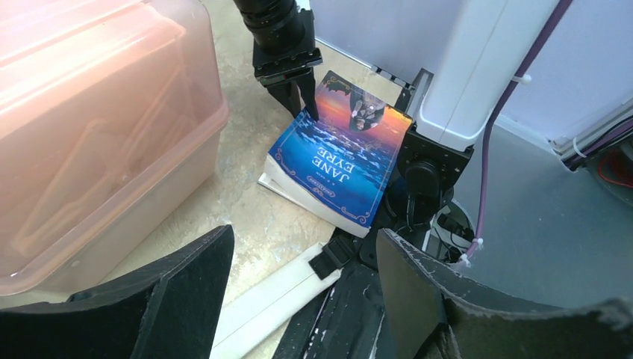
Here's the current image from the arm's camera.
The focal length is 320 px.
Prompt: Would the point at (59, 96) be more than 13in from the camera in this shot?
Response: no

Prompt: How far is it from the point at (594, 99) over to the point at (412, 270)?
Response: Approximately 599mm.

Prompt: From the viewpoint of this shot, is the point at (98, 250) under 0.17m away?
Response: no

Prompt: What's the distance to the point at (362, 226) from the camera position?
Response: About 371mm.

